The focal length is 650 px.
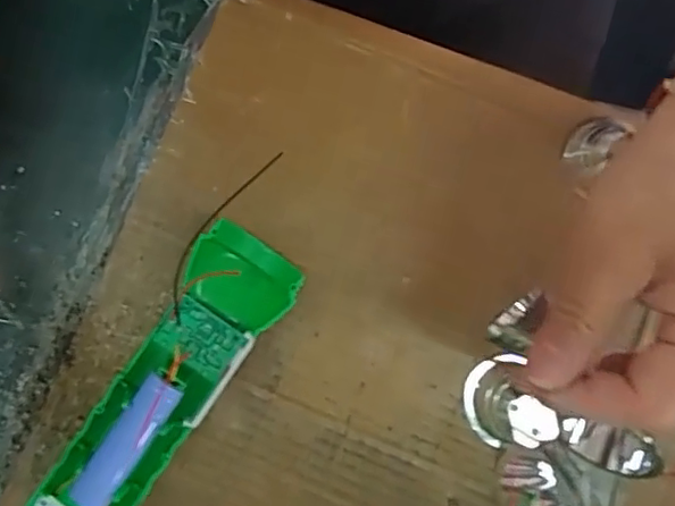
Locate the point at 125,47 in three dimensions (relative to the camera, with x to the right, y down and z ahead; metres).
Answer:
(-0.111, -0.109, 0.322)

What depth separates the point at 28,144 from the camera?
31.5 centimetres

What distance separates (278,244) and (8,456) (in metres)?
0.165

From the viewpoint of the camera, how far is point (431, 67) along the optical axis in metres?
0.340

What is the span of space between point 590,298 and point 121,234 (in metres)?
0.210

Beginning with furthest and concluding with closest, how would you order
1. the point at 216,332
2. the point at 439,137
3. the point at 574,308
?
the point at 439,137 → the point at 216,332 → the point at 574,308

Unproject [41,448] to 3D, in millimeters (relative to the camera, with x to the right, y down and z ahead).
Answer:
(-141, 92, 307)

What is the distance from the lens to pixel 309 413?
331mm

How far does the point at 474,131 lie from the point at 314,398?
0.513 ft

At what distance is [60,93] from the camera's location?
318 mm

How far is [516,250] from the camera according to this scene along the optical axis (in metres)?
0.337

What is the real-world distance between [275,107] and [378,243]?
0.283 ft

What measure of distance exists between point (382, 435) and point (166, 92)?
0.202 meters

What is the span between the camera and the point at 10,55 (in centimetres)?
30.8

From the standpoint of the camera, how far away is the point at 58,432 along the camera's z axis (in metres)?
0.310

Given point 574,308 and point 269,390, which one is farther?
point 269,390

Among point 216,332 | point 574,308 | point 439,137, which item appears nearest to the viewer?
point 574,308

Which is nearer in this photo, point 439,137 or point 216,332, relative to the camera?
point 216,332

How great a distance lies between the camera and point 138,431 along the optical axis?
11.54 inches

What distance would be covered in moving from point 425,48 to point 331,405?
18.8 centimetres

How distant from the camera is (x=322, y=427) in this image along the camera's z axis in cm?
33.2

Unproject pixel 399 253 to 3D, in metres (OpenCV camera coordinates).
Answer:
(0.029, -0.002, 0.335)

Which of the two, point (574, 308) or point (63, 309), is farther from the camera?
point (63, 309)
